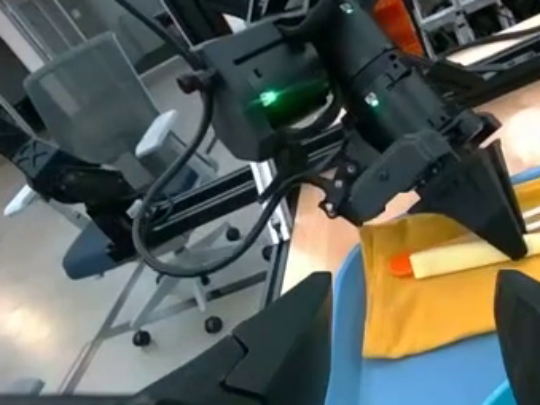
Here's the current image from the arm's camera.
(1) How far away from the viewer does pixel (306, 310) sit? Answer in cm. Round it.
Solution: 8 centimetres
(2) the depth at pixel (450, 8)? Answer in cm. Round it.
Solution: 199 centimetres
(3) What depth does the camera see pixel (387, 7) at? Answer in cm. Round it.
Solution: 226 centimetres
(4) Is pixel (69, 155) nearer to the point the photo was taken from than pixel (456, 273)? Yes or no?
Solution: No
(5) From where this photo was taken, how far away is pixel (298, 2)? Answer in cm. Round it.
Solution: 33 centimetres
(6) In this picture, how far from the camera is pixel (276, 241)? Answer in cm. Round it.
Solution: 53 centimetres
